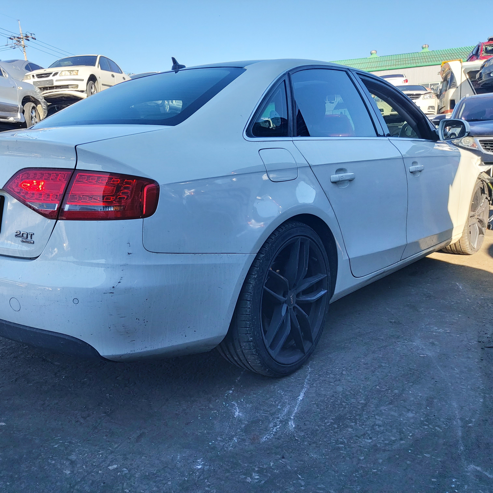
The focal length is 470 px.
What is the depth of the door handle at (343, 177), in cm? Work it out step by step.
Endpoints: (330, 179), (354, 175)
Physical size ≈ 10.7 cm
Apparent size = √((354 − 330)² + (179 − 175)²) = 24 px
Depth = focal length × physical size / apparent size = 470 × 10.7 / 24 = 209.5 cm
